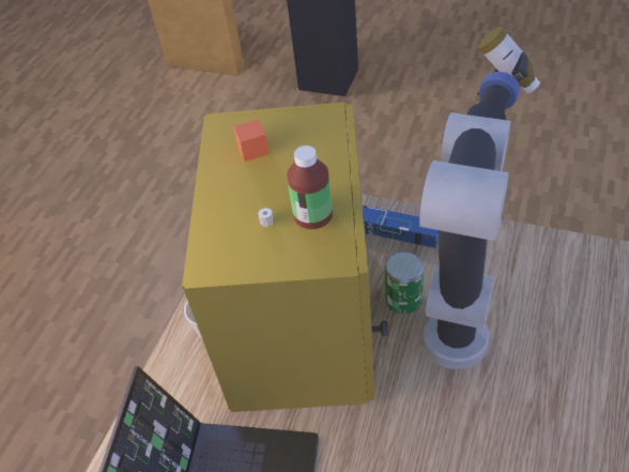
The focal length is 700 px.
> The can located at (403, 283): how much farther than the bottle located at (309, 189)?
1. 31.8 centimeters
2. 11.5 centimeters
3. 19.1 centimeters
1. 31.8 centimeters
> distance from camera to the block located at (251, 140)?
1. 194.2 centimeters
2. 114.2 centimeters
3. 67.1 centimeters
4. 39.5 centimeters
2. 114.2 centimeters
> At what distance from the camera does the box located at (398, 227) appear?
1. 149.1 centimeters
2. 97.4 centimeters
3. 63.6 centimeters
1. 149.1 centimeters
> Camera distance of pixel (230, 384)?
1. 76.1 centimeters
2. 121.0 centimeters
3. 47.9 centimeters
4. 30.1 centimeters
2. 121.0 centimeters
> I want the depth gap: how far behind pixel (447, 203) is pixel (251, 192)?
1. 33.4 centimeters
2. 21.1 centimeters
2. 21.1 centimeters
